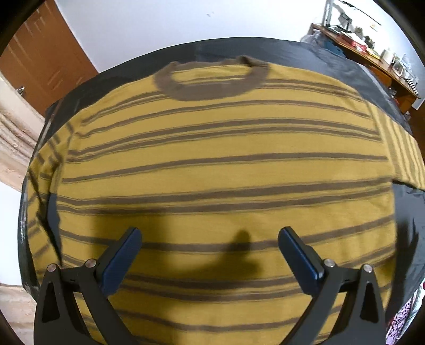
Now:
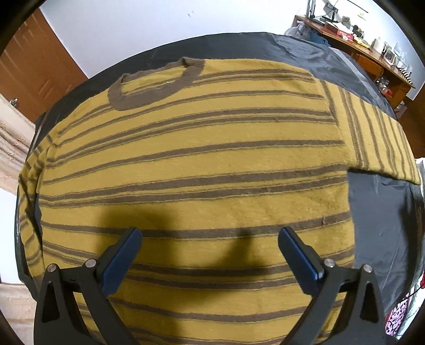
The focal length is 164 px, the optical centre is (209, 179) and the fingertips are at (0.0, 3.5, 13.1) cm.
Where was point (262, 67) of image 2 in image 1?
[322, 81]
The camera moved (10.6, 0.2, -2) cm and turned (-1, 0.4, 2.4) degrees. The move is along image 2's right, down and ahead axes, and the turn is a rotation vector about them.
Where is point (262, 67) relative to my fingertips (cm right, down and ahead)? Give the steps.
Same point in image 1: (322, 81)
Lens distortion: too large to triangulate
Depth ≈ 22.3 cm
Right of the camera ≈ 9.3 cm
Down from the camera ≈ -19.5 cm
From the fingertips = (right, down, depth) - fingertips = (9.3, -19.5, 22.3) - (0.0, 3.5, 13.1) = (9.3, -23.0, 9.2) cm
Between the fingers? no
